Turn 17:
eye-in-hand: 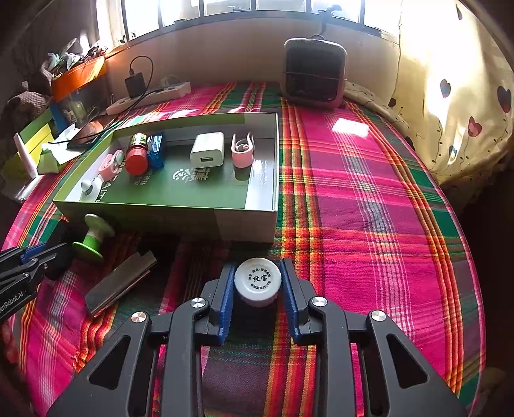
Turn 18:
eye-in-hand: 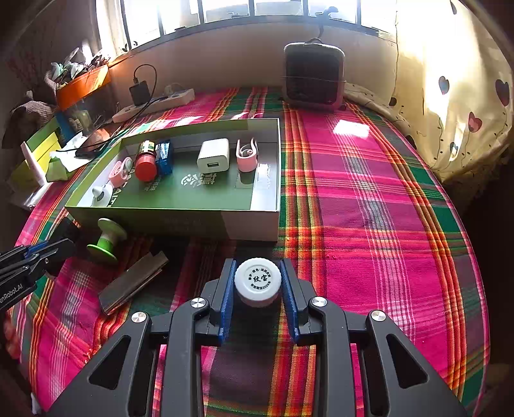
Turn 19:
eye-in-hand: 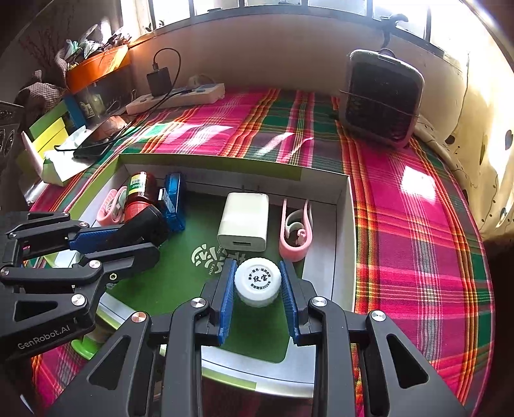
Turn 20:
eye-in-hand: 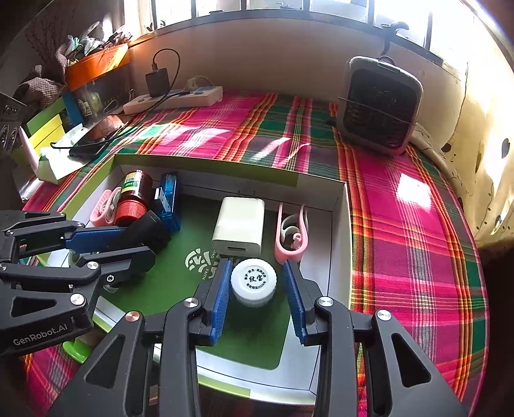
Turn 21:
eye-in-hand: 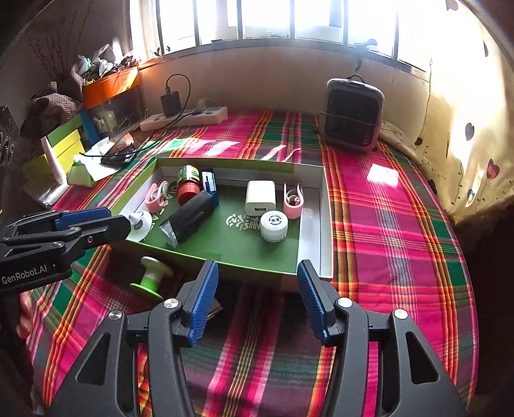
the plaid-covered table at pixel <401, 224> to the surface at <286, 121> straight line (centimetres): 35.5
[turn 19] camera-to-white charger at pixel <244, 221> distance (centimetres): 13.2
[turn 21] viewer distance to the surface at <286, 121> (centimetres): 43.8
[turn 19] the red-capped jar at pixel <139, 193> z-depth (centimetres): 14.2
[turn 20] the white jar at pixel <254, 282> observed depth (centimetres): 10.8
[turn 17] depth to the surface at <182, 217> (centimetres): 12.4
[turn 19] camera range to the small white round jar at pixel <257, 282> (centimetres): 10.5
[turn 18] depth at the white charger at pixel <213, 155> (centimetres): 19.3
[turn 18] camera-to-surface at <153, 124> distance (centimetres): 33.8
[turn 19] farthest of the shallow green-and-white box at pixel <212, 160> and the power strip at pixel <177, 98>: power strip
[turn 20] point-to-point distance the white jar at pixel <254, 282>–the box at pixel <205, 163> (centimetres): 10.5
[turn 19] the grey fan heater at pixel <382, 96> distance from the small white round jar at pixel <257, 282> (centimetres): 26.2
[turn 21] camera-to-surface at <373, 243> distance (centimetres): 18.8
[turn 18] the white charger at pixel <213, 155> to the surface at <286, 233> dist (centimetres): 10.9
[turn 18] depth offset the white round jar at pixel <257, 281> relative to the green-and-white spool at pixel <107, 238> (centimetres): -2.9
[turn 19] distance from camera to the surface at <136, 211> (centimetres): 13.2
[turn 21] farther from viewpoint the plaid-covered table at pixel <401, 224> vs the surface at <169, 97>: surface at <169, 97>
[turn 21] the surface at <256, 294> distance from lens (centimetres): 16.0
